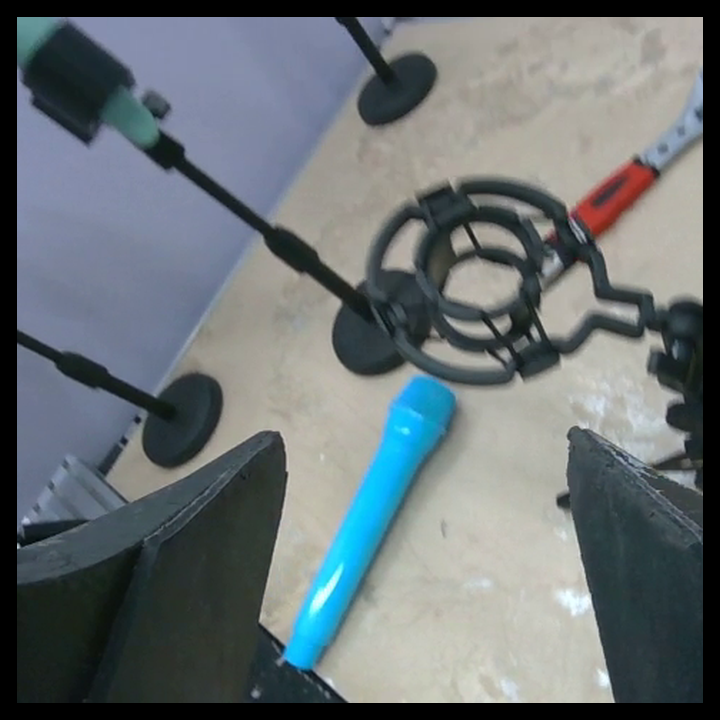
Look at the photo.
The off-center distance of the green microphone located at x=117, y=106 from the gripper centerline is one hundred sixty-nine millimetres left.
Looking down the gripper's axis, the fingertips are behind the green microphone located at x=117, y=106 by two hundred fifty-seven millimetres.
